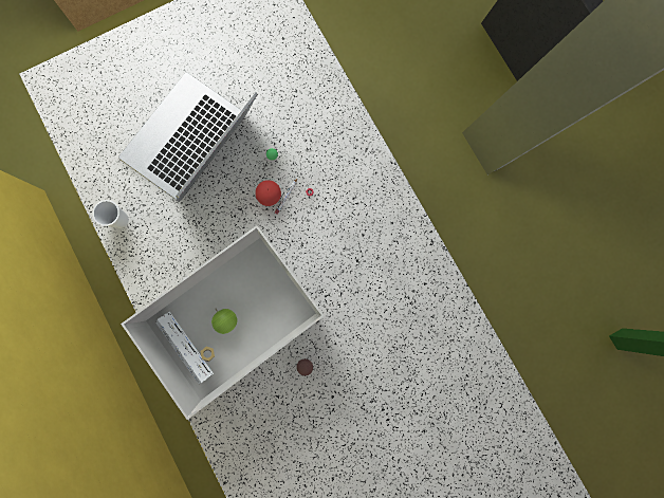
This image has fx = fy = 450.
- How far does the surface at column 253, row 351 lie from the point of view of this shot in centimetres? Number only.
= 116.3
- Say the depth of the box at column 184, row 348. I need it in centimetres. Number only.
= 109.6
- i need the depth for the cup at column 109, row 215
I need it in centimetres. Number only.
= 113.9
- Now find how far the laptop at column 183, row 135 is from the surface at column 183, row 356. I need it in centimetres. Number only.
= 59.0
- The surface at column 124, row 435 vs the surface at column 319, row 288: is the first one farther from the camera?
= yes
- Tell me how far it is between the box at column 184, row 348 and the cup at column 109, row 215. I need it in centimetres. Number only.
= 40.6
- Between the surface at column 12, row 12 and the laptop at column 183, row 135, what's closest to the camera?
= laptop at column 183, row 135
